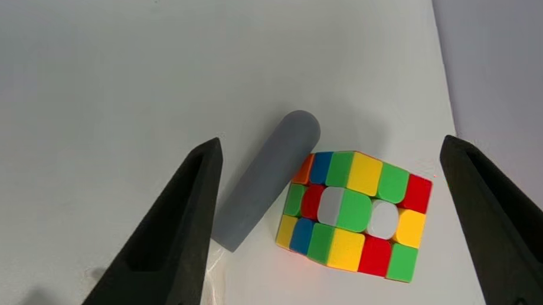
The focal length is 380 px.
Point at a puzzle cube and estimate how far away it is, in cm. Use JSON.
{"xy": [355, 209], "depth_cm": 18.4}
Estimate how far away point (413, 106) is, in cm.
28.0
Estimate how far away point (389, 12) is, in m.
0.268
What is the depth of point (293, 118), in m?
0.208
